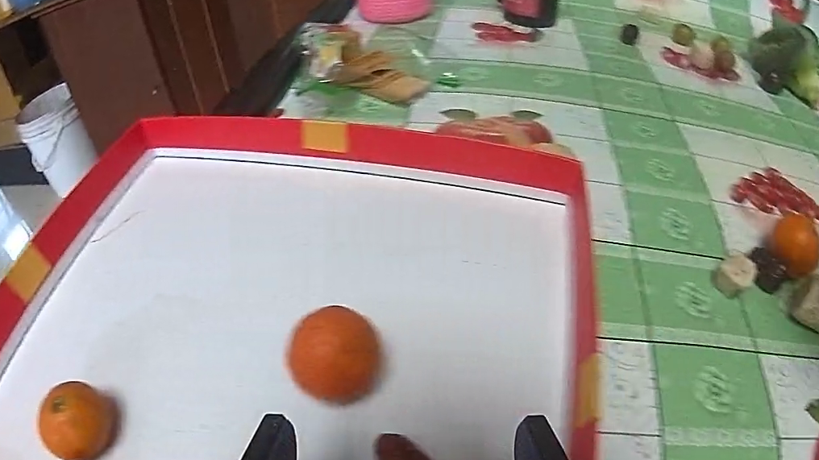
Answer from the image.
Q1. Measure the width of the orange at (331,360) from the image. Measure in centimeters. Answer in a sentence.
A1. The orange at (331,360) measures 3.1 centimetres across.

Q2. How much distance separates the camera from the orange at (331,360), in centimeters? Answer in a sentence.
A2. The orange at (331,360) is at a depth of 15.8 centimetres.

